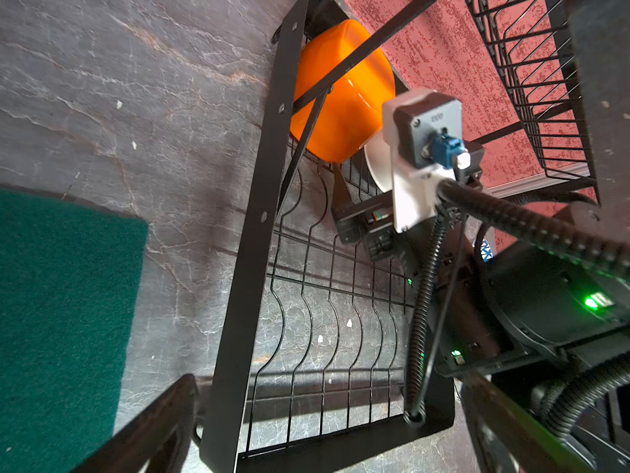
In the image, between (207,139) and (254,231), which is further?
(207,139)

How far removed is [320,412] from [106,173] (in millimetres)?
268

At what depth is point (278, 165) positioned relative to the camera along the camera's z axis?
0.673 feet

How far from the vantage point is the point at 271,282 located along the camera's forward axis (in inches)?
9.40

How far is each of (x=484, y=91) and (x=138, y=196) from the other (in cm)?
66.8

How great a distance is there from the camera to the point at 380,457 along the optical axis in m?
0.32

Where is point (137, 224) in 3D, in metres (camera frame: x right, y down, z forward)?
(-0.125, -0.008, 0.196)

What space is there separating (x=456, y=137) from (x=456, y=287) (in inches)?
3.74

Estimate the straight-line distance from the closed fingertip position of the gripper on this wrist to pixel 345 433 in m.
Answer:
0.21

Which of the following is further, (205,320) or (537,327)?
(205,320)

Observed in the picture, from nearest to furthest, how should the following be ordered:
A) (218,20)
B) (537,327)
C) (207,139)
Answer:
(537,327), (207,139), (218,20)

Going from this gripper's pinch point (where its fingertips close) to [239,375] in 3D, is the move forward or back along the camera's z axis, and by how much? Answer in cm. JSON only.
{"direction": "forward", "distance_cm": 6.9}

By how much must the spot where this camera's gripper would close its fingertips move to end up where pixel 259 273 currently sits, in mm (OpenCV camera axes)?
(-42, -27, 88)

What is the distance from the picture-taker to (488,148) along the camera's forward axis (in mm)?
698

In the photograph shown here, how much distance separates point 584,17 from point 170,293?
26.1cm

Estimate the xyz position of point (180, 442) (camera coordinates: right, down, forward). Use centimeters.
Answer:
(-4.2, 6.1, 8.7)

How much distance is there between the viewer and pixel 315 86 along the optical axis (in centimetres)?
20.2

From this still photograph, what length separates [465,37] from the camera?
0.47m

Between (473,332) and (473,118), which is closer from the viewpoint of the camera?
(473,332)

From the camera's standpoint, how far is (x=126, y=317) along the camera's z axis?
181 millimetres

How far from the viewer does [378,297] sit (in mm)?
363

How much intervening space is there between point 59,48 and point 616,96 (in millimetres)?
324

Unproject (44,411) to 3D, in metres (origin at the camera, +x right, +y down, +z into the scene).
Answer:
(-0.145, 0.088, 0.151)

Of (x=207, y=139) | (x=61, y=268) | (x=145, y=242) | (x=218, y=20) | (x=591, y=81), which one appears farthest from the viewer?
(x=218, y=20)

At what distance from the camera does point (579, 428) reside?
14.7 centimetres

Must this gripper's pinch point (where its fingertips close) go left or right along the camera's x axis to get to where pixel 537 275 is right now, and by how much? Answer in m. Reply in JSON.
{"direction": "right", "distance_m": 0.111}

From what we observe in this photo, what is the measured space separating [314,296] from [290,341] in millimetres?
51
